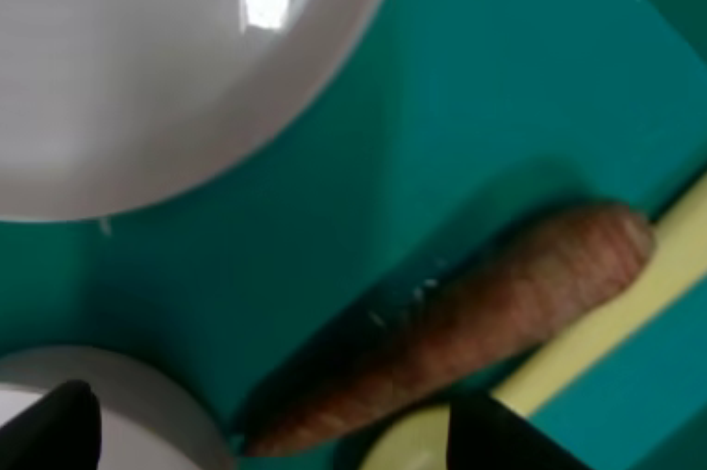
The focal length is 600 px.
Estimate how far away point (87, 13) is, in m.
0.158
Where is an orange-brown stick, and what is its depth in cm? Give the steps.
Pixel: (576, 259)
Edges: (267, 456), (642, 218)
Span in the image = √((642 - 267)² + (456 - 218)²) = 444 px
Physical span ≈ 11.6 cm
Depth = focal length × physical span / span in the image = 600 × 11.6 / 444 = 15.7 cm
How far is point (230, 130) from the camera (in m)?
0.152
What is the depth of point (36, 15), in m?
0.158
